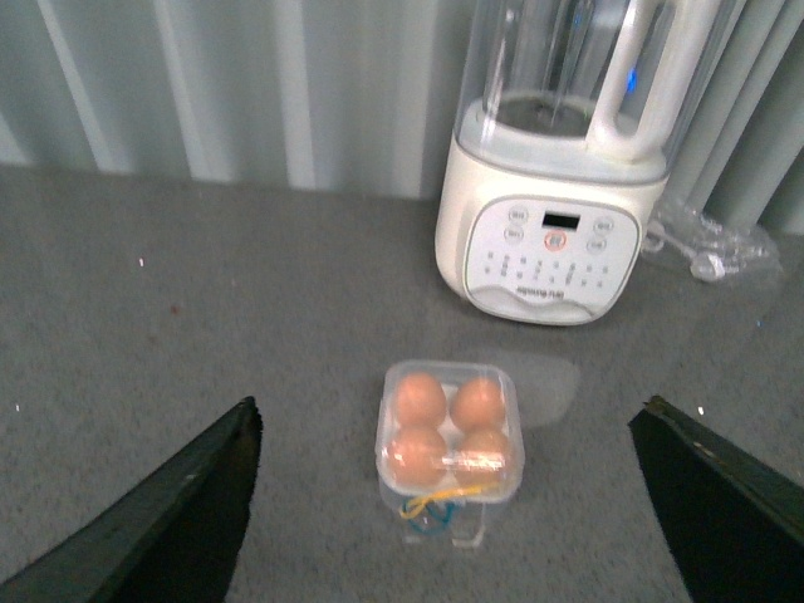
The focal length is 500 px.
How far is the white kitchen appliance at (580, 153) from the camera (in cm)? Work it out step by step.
Actual span: about 20.2 cm
Endpoints: (454, 130), (668, 169)
Apparent span = sqrt((668 - 454)^2 + (169 - 130)^2) = 218 px
Distance = focal length * actual span / apparent span = 500 * 20.2 / 218 = 46.3 cm
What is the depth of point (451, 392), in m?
0.38
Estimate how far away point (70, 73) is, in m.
0.66
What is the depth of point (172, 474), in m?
0.07
